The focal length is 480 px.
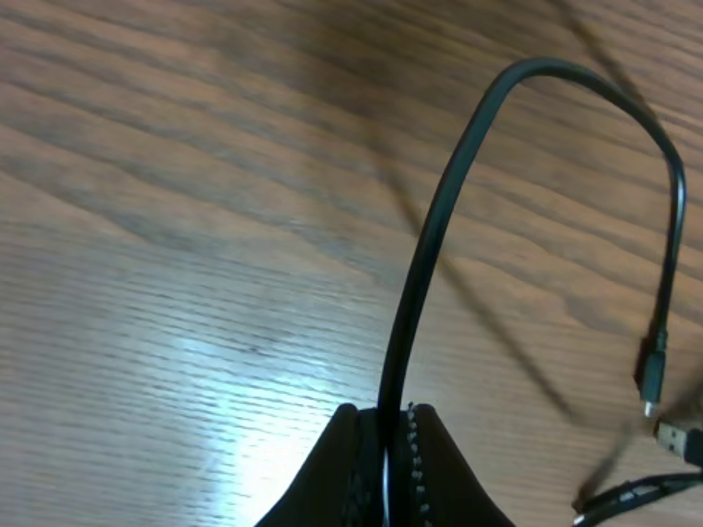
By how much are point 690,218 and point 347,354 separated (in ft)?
0.497

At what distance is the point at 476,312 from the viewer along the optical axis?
0.187 meters

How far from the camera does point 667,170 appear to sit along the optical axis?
0.181 m

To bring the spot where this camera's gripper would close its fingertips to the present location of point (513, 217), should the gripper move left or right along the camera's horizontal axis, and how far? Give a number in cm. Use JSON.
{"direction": "right", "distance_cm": 5.7}

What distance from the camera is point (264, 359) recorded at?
0.186m

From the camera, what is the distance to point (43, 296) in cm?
17.6

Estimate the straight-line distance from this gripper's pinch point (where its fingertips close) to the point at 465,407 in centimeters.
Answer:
11.2

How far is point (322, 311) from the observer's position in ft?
0.601

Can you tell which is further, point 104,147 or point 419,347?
point 419,347

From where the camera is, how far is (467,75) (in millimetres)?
169

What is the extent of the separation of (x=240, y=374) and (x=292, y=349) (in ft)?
0.072

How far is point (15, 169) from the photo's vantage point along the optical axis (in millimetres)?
166

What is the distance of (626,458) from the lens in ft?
0.678

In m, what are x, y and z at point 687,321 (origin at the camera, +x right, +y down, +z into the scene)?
(0.146, 0.025, 0.195)

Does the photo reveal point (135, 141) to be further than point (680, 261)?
No

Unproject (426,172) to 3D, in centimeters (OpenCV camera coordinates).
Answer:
(2.8, -3.4, 17.5)

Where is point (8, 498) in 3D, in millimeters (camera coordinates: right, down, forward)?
(-131, 90, 191)

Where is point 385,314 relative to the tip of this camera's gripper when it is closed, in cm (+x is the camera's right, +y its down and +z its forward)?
(0.7, -1.4, 9.0)

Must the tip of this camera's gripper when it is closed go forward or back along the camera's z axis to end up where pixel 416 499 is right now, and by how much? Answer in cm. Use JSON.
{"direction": "back", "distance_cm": 3.1}

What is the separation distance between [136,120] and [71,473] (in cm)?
13.6

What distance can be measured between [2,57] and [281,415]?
0.507ft

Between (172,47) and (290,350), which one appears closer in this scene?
(172,47)

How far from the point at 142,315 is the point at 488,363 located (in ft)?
0.443

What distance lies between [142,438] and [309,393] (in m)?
0.066

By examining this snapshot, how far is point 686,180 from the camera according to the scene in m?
0.182
